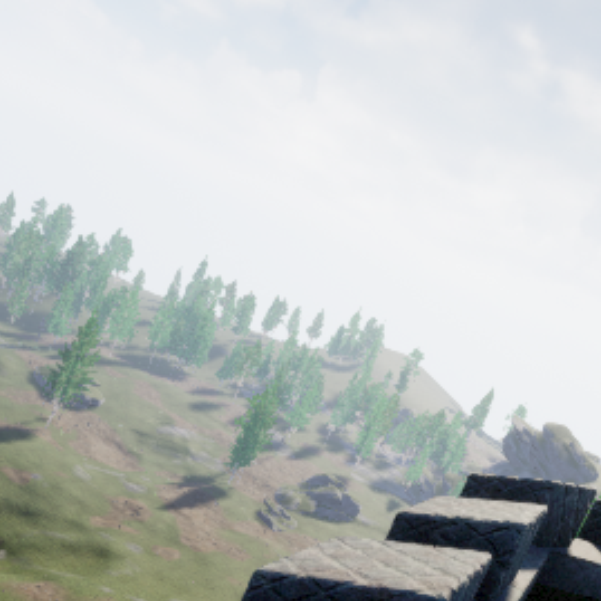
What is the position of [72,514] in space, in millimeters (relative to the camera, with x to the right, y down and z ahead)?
(-21975, 21493, 68744)

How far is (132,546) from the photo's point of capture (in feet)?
216

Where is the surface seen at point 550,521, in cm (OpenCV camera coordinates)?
(348, 312, 937)

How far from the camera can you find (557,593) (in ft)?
31.6

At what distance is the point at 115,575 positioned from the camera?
58574 millimetres

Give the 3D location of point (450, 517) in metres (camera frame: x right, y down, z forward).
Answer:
(1.52, 2.23, 6.89)

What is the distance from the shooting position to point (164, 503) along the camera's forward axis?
7738 centimetres

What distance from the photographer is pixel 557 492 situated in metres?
9.22

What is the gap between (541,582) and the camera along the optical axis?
9525 mm

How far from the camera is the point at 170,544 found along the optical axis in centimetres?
6912

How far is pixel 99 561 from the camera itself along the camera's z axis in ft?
201

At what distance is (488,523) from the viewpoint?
668cm

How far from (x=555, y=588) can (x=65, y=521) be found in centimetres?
6550
